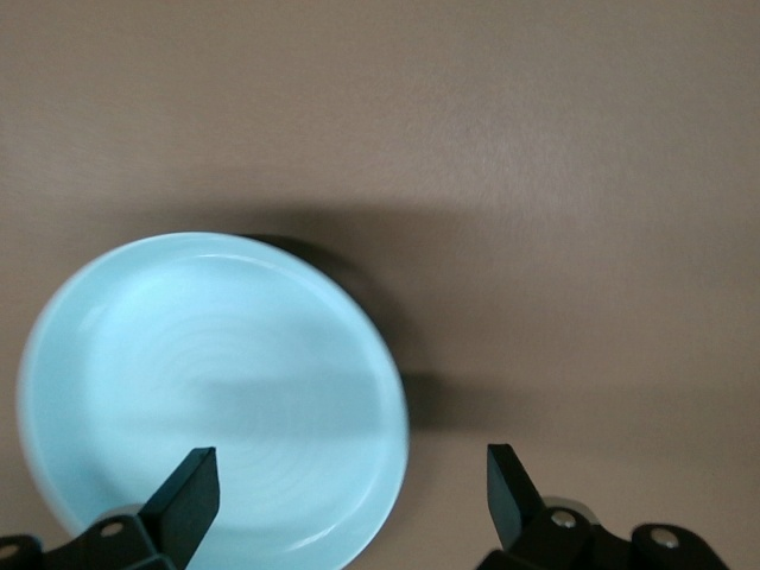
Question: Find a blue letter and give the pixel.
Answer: no blue letter in this image

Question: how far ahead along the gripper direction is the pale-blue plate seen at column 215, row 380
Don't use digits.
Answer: six centimetres

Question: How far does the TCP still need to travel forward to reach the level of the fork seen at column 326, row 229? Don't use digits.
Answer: can't see any fork

